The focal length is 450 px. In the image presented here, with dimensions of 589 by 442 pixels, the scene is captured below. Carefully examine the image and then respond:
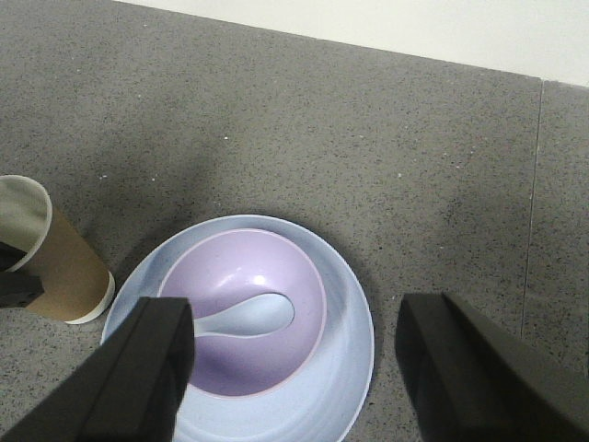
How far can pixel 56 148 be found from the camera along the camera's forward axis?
1.690 feet

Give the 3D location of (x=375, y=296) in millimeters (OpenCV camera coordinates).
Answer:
(72, 80, 413)

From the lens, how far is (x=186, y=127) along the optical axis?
52.5 centimetres

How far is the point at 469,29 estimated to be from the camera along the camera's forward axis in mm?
518

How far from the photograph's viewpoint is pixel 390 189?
18.56 inches

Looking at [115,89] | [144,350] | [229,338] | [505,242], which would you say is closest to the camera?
[144,350]

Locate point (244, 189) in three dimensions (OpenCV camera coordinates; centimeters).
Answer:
(-5.4, -1.9, 47.8)

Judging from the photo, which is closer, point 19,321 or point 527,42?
point 19,321

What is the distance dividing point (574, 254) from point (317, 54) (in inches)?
14.41

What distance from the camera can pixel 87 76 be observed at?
22.53 inches

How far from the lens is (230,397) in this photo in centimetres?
32.1

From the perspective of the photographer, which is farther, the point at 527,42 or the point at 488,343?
the point at 527,42

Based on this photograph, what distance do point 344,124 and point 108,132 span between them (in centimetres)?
27.2

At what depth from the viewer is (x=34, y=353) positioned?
1.307 ft

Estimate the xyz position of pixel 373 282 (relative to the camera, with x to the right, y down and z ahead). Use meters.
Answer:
(0.071, 0.069, 0.420)

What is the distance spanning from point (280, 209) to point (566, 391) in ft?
1.30

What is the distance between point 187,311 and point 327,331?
0.30 metres

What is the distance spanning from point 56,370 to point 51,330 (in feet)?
0.12

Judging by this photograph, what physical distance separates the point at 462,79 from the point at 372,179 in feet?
0.61

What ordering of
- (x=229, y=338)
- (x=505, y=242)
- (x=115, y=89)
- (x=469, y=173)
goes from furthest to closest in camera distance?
(x=115, y=89) > (x=469, y=173) > (x=505, y=242) > (x=229, y=338)

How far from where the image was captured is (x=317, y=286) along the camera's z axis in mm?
366

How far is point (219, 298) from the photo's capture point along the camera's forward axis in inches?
15.94

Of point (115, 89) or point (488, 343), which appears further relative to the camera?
point (115, 89)
